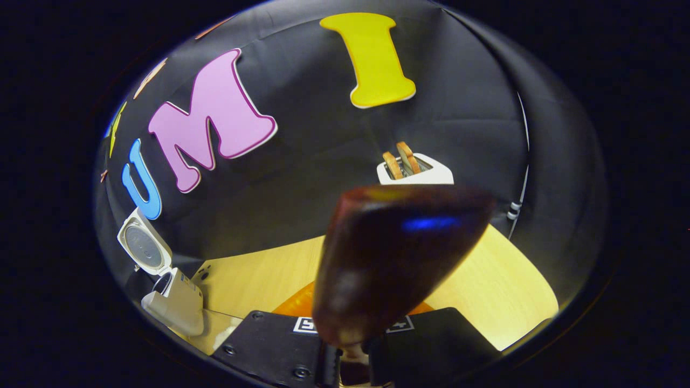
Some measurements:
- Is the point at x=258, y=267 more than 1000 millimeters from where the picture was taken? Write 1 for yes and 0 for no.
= 0
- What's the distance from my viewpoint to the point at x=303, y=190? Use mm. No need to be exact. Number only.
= 401
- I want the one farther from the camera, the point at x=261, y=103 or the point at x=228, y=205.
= point at x=228, y=205
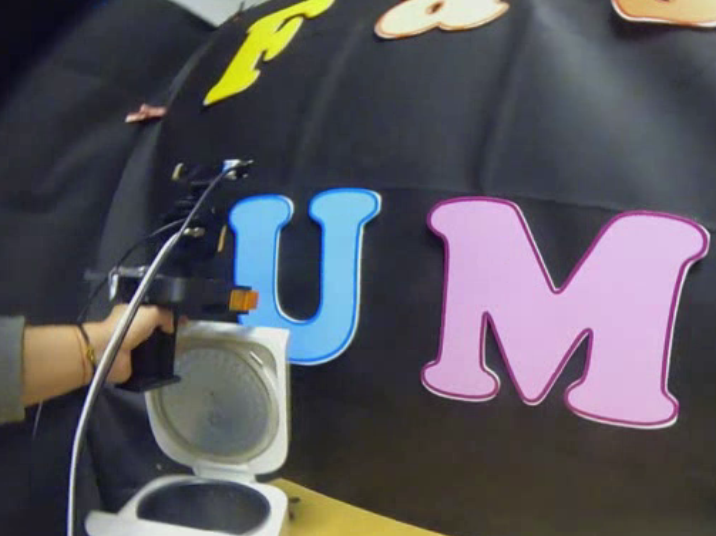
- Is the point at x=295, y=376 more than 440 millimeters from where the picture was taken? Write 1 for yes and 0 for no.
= 1
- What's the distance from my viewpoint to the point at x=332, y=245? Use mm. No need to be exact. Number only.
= 703
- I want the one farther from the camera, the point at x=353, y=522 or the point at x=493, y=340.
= point at x=353, y=522
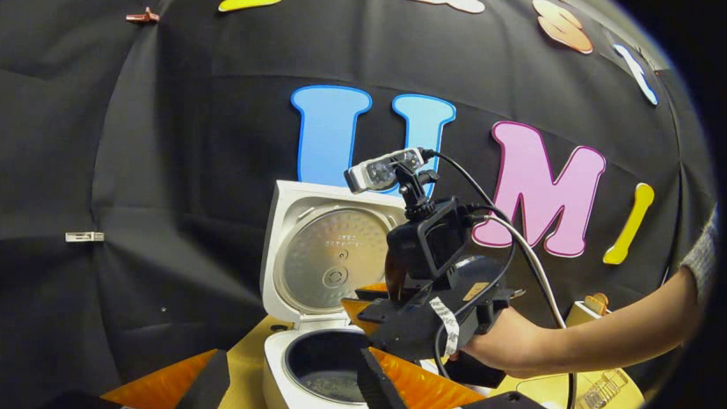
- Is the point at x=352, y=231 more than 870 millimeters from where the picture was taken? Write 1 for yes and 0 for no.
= 0
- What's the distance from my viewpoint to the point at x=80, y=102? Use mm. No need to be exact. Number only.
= 351
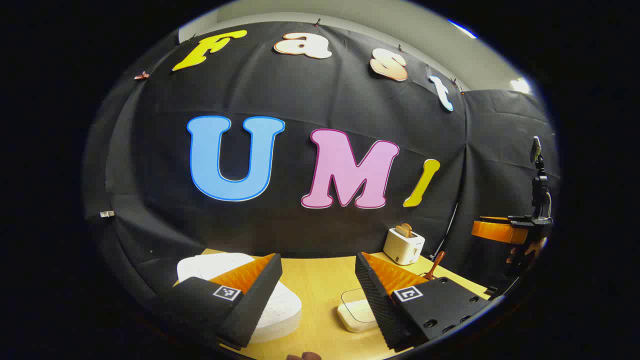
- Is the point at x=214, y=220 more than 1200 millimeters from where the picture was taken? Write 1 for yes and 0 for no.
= 0
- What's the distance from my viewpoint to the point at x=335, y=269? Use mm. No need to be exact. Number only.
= 635
